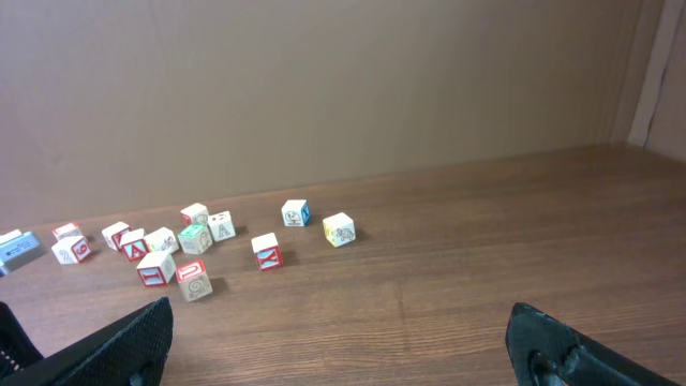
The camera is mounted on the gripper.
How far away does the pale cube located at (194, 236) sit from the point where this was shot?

47.4 cm.

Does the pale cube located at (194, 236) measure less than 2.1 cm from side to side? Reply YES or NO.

NO.

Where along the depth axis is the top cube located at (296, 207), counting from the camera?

50.7 cm.

